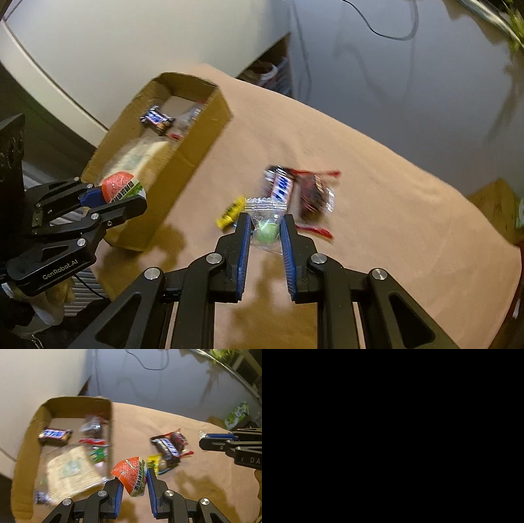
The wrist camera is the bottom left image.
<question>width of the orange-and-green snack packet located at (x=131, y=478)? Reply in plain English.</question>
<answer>3.5 cm or so.</answer>
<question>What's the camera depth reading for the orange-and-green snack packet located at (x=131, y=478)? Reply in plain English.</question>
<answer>The depth is 9.9 cm.</answer>
